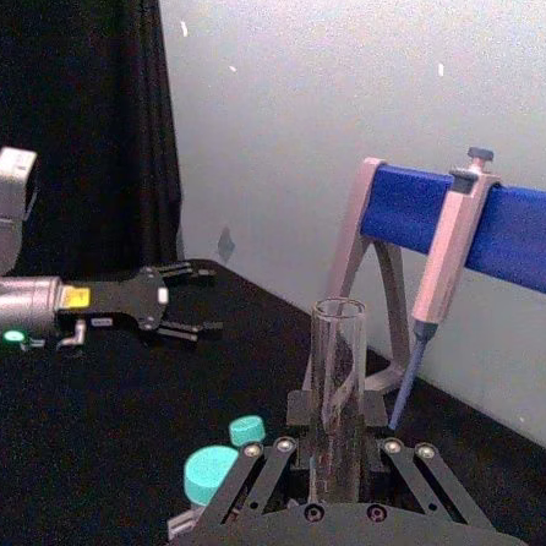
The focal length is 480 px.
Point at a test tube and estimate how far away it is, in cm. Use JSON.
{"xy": [338, 344], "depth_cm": 13.8}
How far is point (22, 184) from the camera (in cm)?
35.2
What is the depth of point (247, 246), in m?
0.907
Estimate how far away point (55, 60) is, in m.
0.932
